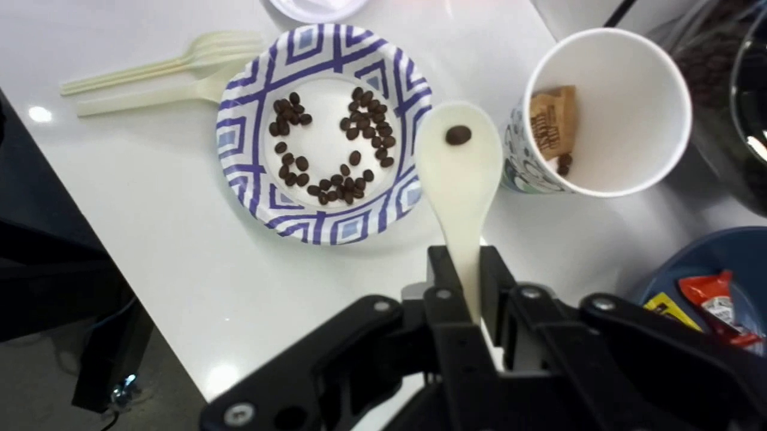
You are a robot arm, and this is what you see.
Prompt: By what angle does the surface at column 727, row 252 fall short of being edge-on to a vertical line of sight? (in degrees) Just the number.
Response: 28

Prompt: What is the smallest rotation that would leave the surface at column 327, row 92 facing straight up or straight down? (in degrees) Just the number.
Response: 2

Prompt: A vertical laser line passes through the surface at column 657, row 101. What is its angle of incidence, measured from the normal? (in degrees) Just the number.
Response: 81

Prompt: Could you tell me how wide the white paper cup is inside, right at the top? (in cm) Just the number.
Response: 7.9

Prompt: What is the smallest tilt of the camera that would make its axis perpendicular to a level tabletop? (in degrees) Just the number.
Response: 3

